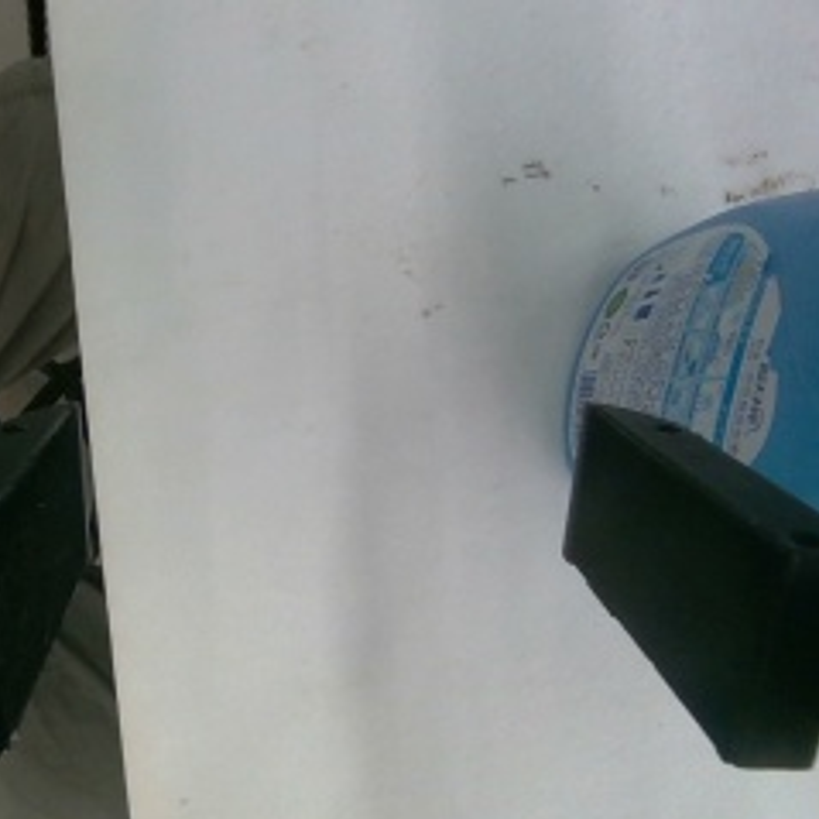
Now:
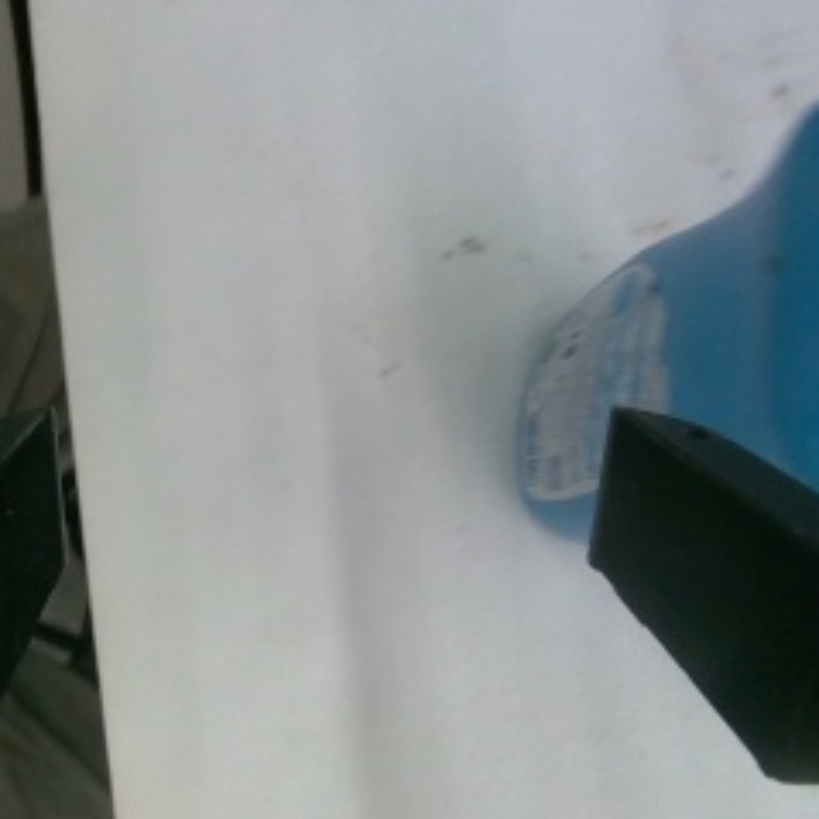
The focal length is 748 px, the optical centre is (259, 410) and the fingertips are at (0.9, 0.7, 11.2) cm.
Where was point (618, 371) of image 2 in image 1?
[708, 357]
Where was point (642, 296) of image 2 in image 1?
[748, 271]
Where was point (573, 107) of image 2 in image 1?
[674, 3]
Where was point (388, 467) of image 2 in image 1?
[424, 418]
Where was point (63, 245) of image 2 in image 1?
[72, 144]
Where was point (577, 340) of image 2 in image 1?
[653, 300]
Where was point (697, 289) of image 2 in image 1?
out of view
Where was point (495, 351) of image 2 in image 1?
[551, 294]
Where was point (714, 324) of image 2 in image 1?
out of view
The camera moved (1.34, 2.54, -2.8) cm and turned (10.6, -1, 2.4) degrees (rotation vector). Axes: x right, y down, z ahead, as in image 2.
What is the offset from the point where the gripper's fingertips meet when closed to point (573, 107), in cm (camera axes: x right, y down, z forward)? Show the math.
Same point in image 1: (674, 3)
Lens distortion: small
Corrected for the turn = (674, 3) rotated by (-10.6, 1, -2.4) degrees = (644, 149)
Parallax in x = 644 - 573 = 71 px
Pixels from centre = 644 - 259 = 385 px
Depth = (focal length × move right - pixels from centre × move ahead) / parallax = (748 × 1.34 - 385 × (-2.8)) / 71 = (1002.32 - (-1078)) / 71 = 2080.32 / 71 = 29.3 cm
Right of the camera ≈ 12.4 cm
Down from the camera ≈ -12.0 cm
Offset = (right, down, depth) - fingertips = (12.4, -12.0, 29.3) - (0.9, 0.7, 11.2) = (11.5, -12.7, 18.1) cm
Would the fingertips close on that exact spot? no
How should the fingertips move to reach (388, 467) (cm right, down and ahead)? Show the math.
Same point in image 1: (424, 418)
Lens distortion: small
Corrected for the turn = (424, 418) rotated by (-10.6, 1, -2.4) degrees = (444, 551)
Parallax in y = 551 - 467 = 84 px
Pixels from centre = 551 - 410 = 141 px
Depth = (focal length × move down - pixels from centre × move ahead) / parallax = (748 × 2.54 - 141 × (-2.8)) / 84 = (1899.92 - (-394.8)) / 84 = 2294.72 / 84 = 27.3 cm
Right of the camera = (x - centre x) × depth / focal length = (388 - 259) × 27.3 / 748 = 4.7 cm
Down from the camera = (y - centre y) × depth / focal length = (467 - 410) × 27.3 / 748 = 2.1 cm
Offset = (right, down, depth) - fingertips = (4.7, 2.1, 27.3) - (0.9, 0.7, 11.2) = (3.8, 1.4, 16.1) cm
Would the fingertips close on that exact spot? no
